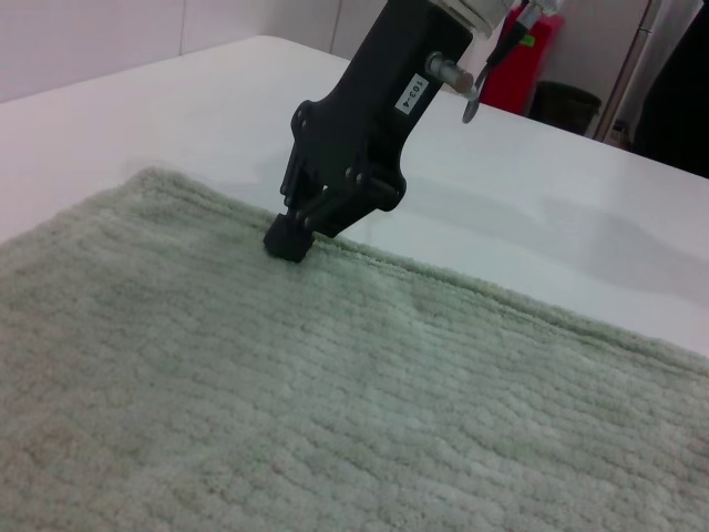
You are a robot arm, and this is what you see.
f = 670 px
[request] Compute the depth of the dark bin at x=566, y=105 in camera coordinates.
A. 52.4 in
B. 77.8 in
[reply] B. 77.8 in
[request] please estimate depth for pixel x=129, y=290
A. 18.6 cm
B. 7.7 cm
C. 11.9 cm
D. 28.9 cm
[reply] D. 28.9 cm
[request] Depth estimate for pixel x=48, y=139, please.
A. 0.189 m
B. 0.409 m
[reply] B. 0.409 m
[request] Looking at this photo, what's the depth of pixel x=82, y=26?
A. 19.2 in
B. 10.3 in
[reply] A. 19.2 in
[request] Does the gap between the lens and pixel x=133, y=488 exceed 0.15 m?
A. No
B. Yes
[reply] B. Yes
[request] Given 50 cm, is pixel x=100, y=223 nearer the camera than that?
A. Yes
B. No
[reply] A. Yes
